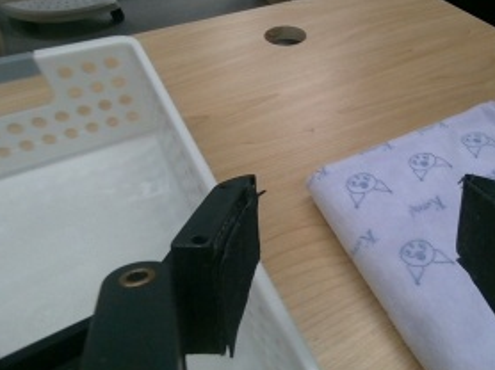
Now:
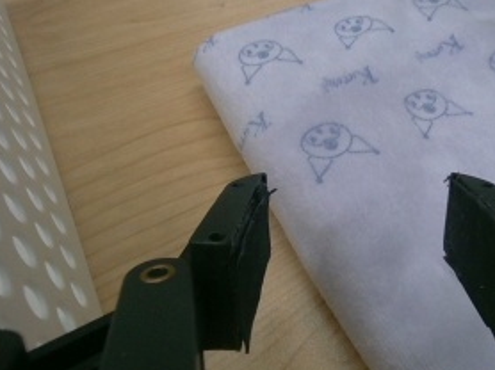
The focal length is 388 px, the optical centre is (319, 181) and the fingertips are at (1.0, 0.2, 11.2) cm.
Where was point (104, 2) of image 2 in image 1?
[224, 126]
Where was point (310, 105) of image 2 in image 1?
[403, 226]
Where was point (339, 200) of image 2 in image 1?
[432, 297]
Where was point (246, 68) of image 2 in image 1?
[354, 195]
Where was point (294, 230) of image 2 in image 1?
[399, 316]
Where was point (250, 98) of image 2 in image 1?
[360, 219]
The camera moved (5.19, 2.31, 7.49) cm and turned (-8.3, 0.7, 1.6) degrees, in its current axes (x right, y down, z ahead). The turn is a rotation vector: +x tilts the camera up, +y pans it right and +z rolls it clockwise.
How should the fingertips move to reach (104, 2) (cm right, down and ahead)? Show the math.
In image 1: (224, 126)
Lens distortion: small
With the camera's turn undone = (224, 126) rotated by (8.3, -0.7, -1.6) degrees = (214, 70)
Disparity in x = 214 - 104 = 110 px
Pixels from centre = 214 - 319 = -105 px
Depth = (focal length × move right - pixels from centre × move ahead) / disparity = (388 × 5.19 - (-105) × 7.49) / 110 = (2013.72 - (-786.45)) / 110 = 2800.17 / 110 = 25.5 cm
Right of the camera ≈ -14.3 cm
Down from the camera ≈ -11.9 cm
Offset = (right, down, depth) - fingertips = (-14.3, -11.9, 25.5) - (1.0, 0.2, 11.2) = (-15.3, -12.1, 14.3) cm
Is that point where the fingertips would close? no
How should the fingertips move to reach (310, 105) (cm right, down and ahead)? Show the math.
In image 1: (403, 226)
Lens distortion: small
With the camera's turn undone = (403, 226) rotated by (8.3, -0.7, -1.6) degrees = (398, 167)
Disparity in x = 398 - 310 = 88 px
Pixels from centre = 398 - 319 = 79 px
Depth = (focal length × move right - pixels from centre × move ahead) / disparity = (388 × 5.19 - 79 × 7.49) / 88 = (2013.72 - 591.71) / 88 = 1422.01 / 88 = 16.2 cm
Right of the camera = (x - centre x) × depth / focal length = (310 - 319) × 16.2 / 388 = -0.4 cm
Down from the camera = (y - centre y) × depth / focal length = (105 - 181) × 16.2 / 388 = -3.2 cm
Offset = (right, down, depth) - fingertips = (-0.4, -3.2, 16.2) - (1.0, 0.2, 11.2) = (-1.4, -3.4, 5.0) cm
Is that point where the fingertips would close? no
